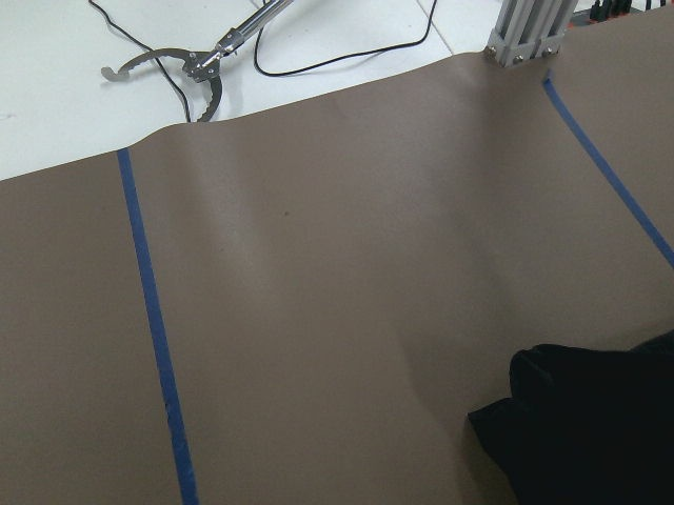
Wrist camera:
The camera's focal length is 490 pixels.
Give me the depth of the spot at [365, 119]. (in inches)
17.9 inches
Give the depth of the spot at [562, 359] relative to the camera. (in inches)
13.1 inches
Is the spot at [339, 122] more than 10 inches from where the picture was taken? Yes or no?
yes
From the camera, how far is the spot at [150, 368], in inches?
13.9 inches
How far away from the viewer does the spot at [363, 420] sit, in inches?
13.2 inches
